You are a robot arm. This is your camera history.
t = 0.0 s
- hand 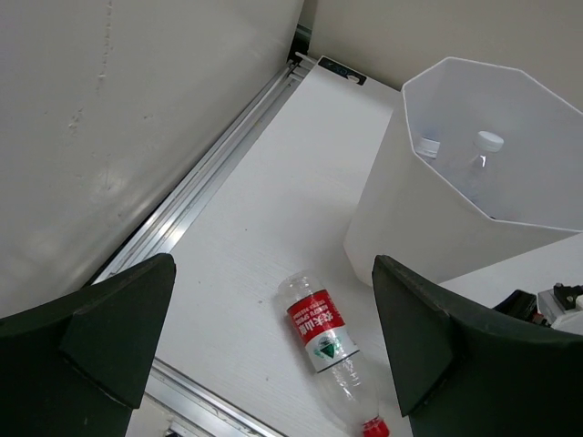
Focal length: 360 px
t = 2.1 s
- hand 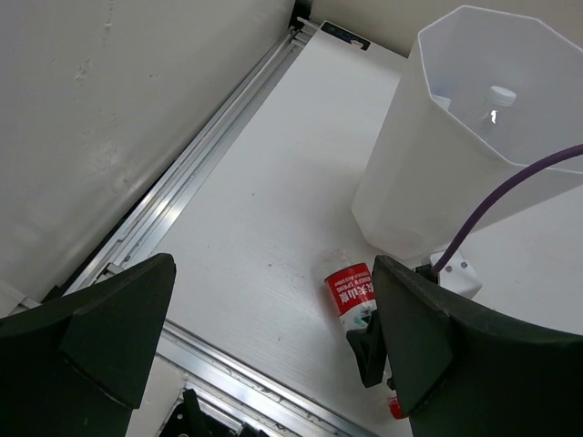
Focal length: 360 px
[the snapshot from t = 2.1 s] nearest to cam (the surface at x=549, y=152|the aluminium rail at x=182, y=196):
The surface at x=549, y=152
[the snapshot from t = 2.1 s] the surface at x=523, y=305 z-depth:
56 centimetres
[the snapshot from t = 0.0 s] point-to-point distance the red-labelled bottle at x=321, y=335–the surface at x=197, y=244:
23 centimetres
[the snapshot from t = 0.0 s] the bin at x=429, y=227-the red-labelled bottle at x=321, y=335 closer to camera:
The bin
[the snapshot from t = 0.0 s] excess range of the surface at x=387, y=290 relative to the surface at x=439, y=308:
4 centimetres
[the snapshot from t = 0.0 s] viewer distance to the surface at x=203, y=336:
49 centimetres
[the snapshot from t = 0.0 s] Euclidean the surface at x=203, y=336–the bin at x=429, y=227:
32 centimetres
